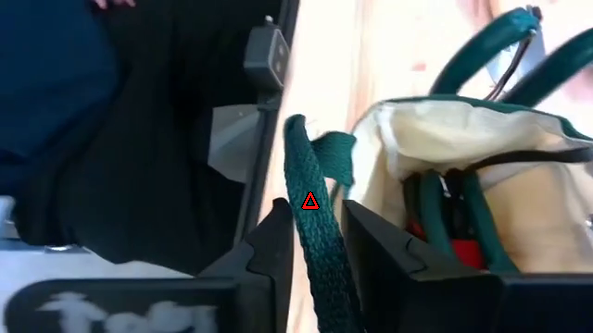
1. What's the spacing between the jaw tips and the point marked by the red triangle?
1.4 centimetres.
